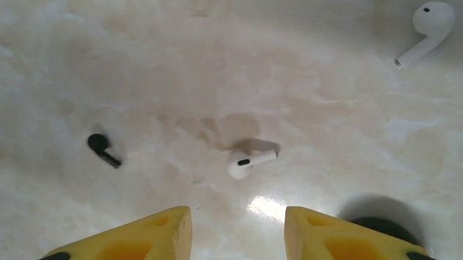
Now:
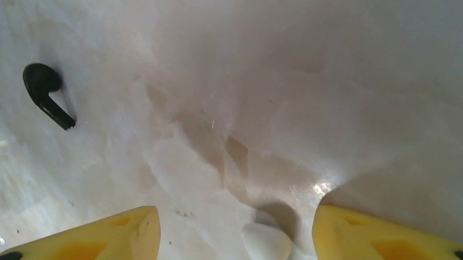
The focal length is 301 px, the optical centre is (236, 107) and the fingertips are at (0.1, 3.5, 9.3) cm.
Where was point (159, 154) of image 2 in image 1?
[174, 151]
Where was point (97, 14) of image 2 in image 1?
[122, 92]
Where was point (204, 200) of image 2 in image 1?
[205, 163]
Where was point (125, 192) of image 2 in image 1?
[161, 192]
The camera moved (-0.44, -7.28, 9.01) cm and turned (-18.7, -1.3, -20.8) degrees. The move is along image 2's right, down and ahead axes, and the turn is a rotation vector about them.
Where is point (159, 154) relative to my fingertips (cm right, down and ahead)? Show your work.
Match in image 1: (174, 151)
Lens distortion: small
Without the rotation = (174, 151) rotated by (18.7, 1.3, 20.8) degrees = (186, 30)
Shift in y = 30 - 154 = -124 px
Pixels from centre = 30 - 107 = -77 px
Depth = (focal length * move down - pixels from centre * move ahead) / shift = (301 * (-7.28) - (-77) * 9.01) / (-124) = (-2191.28 - (-693.77)) / (-124) = -1497.51 / (-124) = 12.1 cm
Right of the camera = (x - centre x) * depth / focal length = (159 - 236) * 12.1 / 301 = -3.1 cm
Down from the camera = (y - centre y) * depth / focal length = (154 - 107) * 12.1 / 301 = 1.9 cm
From the fingertips = (right, down, depth) - fingertips = (-3.1, 1.9, 12.1) - (0.1, 3.5, 9.3) = (-3.2, -1.6, 2.8) cm
Would closing now pinch that exact spot? no
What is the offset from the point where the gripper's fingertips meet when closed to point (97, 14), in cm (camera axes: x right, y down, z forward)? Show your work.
Match in image 1: (122, 92)
Lens distortion: small
Without the rotation = (122, 92) rotated by (18.7, 1.3, 20.8) degrees = (152, -53)
Shift in y = -53 - 14 = -67 px
Pixels from centre = -53 - 107 = -160 px
Depth = (focal length * move down - pixels from centre * move ahead) / shift = (301 * (-7.28) - (-160) * 9.01) / (-67) = (-2191.28 - (-1441.6)) / (-67) = -749.68 / (-67) = 11.2 cm
Right of the camera = (x - centre x) * depth / focal length = (97 - 236) * 11.2 / 301 = -5.2 cm
Down from the camera = (y - centre y) * depth / focal length = (14 - 107) * 11.2 / 301 = -3.5 cm
From the fingertips = (right, down, depth) - fingertips = (-5.2, -3.5, 11.2) - (0.1, 3.5, 9.3) = (-5.3, -7.0, 1.9) cm
Would closing now pinch that exact spot? no
